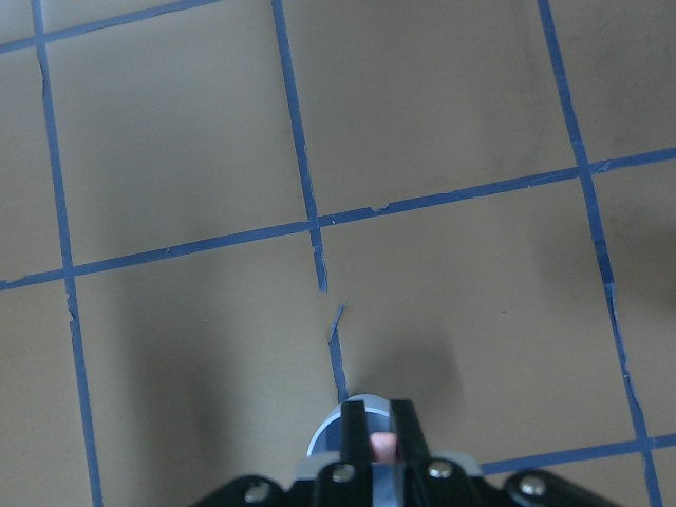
> Point (x=55, y=346) is less than 740mm from camera, true? True or false?
true
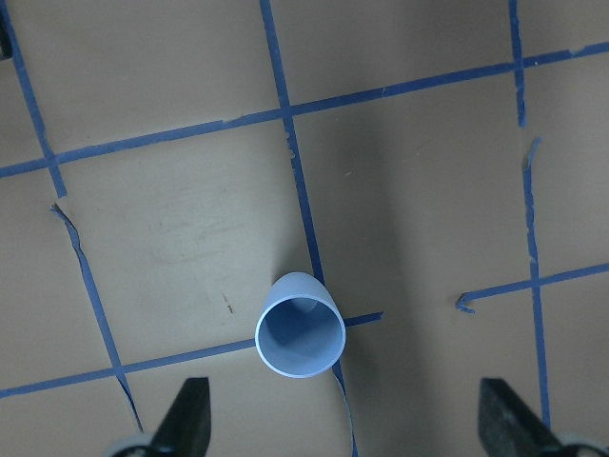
> Point (x=201, y=319) is less than 1000mm from camera, true? True or false?
true
